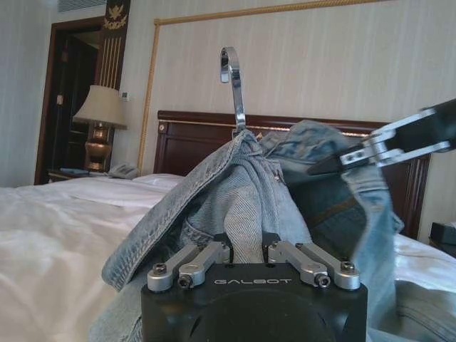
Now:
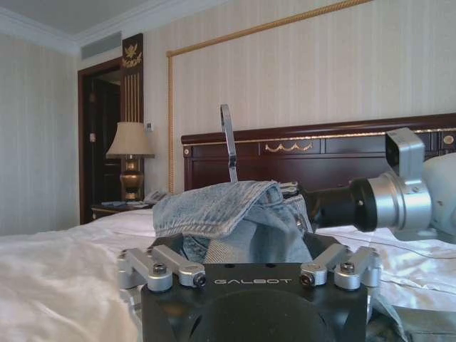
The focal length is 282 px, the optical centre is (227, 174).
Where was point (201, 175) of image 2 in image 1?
[174, 154]
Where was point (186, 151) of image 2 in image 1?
[161, 127]
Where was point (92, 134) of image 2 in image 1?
[59, 96]
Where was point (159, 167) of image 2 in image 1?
[130, 140]
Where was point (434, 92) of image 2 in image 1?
[415, 103]
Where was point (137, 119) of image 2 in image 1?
[112, 85]
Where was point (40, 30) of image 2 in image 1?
out of view
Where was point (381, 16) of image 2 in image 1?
[377, 19]
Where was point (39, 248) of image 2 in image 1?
out of view
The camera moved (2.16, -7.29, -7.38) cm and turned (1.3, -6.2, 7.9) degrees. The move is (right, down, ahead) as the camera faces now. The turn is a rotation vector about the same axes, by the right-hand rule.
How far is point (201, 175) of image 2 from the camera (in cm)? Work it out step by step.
Same point in image 1: (174, 154)
Lens distortion: small
Without the rotation = (174, 154) rotated by (-1.3, 6.2, -7.9) degrees = (203, 166)
Parallax in y = 166 - 175 = -9 px, too small to triangulate
Depth by eye: about 238.9 cm
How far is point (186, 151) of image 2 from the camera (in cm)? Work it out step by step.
Same point in image 1: (161, 127)
Lens distortion: small
Without the rotation = (161, 127) rotated by (-1.3, 6.2, -7.9) degrees = (187, 142)
Parallax in y = 142 - 151 = -9 px, too small to triangulate
Depth by eye: about 242.0 cm
